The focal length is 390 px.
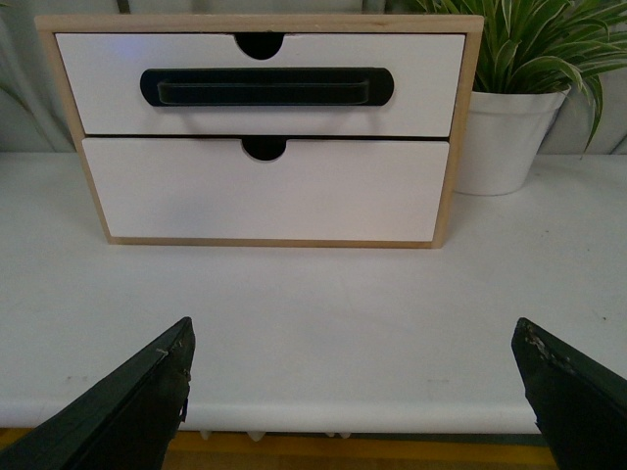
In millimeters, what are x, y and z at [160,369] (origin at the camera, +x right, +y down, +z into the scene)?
(-32, 27, 80)

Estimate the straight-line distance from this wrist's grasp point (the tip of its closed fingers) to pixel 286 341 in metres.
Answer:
0.207

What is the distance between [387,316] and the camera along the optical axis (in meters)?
0.319

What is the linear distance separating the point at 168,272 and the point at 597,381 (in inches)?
13.93

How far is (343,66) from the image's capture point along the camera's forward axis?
307mm

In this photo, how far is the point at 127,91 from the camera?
321mm

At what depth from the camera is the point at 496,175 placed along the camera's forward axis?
0.494 meters

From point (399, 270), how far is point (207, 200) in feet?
0.639

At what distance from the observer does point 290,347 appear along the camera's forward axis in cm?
29.2

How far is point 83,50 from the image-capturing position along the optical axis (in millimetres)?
306

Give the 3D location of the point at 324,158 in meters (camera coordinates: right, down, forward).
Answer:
(0.010, -0.072, 0.346)

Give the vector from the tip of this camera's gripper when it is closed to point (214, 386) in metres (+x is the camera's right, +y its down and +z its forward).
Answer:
(-0.075, 0.077, 0.163)

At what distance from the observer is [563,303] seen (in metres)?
0.332

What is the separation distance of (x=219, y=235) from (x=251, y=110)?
13.2 cm

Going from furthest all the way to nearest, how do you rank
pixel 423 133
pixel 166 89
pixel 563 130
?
pixel 563 130
pixel 423 133
pixel 166 89

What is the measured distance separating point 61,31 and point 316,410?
0.341 meters

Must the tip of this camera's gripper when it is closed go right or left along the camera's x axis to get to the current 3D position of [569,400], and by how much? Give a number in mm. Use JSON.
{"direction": "right", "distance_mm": 45}

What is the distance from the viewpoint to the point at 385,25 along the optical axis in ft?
0.960

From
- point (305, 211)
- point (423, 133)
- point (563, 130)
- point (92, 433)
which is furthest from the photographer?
point (563, 130)

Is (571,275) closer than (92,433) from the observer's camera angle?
No

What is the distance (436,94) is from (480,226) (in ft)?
0.614

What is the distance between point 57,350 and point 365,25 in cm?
33.9

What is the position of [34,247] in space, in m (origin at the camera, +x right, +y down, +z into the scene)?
(-0.300, 0.008, 0.415)

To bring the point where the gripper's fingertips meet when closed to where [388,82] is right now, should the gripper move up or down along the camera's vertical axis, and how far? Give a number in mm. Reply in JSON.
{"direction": "up", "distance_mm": 147}

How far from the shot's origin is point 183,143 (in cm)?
34.2

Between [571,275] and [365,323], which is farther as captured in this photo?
[571,275]
